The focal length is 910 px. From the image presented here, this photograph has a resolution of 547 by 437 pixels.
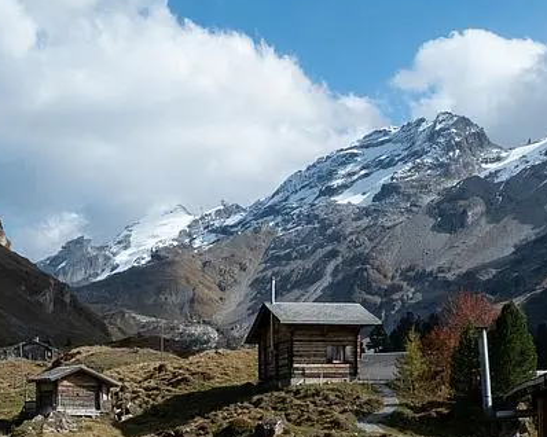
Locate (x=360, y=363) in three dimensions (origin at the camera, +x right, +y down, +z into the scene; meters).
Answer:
(7.13, 11.97, 73.91)

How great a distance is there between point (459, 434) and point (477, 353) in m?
9.68

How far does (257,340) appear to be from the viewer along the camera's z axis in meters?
76.8

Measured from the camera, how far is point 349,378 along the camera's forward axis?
69645 millimetres

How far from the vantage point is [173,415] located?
65.2m

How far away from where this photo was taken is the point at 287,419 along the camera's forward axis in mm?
58365

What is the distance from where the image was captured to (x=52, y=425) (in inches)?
2233

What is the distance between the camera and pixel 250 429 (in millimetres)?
56154

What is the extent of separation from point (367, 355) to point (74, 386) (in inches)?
993

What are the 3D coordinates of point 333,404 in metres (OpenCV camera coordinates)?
(4.05, 12.69, 60.81)

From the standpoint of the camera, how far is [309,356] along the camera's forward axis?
69049mm

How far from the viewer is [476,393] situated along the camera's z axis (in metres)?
61.5

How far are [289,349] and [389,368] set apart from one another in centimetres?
982

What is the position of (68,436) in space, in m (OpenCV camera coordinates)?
(-12.83, 13.61, 54.98)

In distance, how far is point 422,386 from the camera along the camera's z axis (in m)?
66.0
